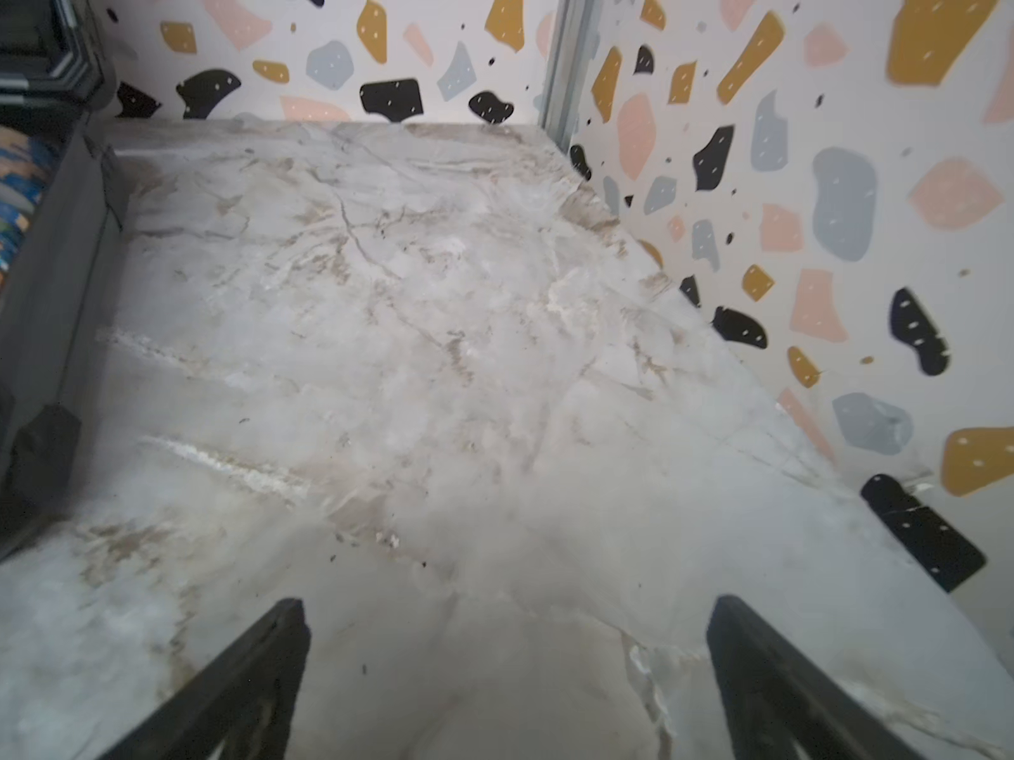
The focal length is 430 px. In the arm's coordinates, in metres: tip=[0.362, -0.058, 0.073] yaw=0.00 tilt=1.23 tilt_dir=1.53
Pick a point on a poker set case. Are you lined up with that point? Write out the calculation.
Poker set case: pixel (9, 61)
Where the gripper would land if lowered vertically: (487, 680)
Offset right in the picture: about -0.256 m
Offset up in the picture: about 0.217 m
Picture right, in the arm's axes = (cos(yaw), sin(yaw)) = (cos(0.00), sin(0.00)) = (1.000, 0.000)
Picture up, in the arm's axes = (-sin(yaw), cos(yaw)) = (0.000, 1.000)
Move = offset right * picture right + offset up * picture up = -0.256 * (1.000, 0.000) + 0.217 * (0.000, 1.000) = (-0.256, 0.217) m
Goal = tip + move = (0.362, -0.058) + (-0.256, 0.217) = (0.106, 0.159) m
Length of the move = sqrt((-0.256)^2 + 0.217^2) = 0.336 m
Lined up (within 0.02 m)? 0.336 >= 0.02, so no
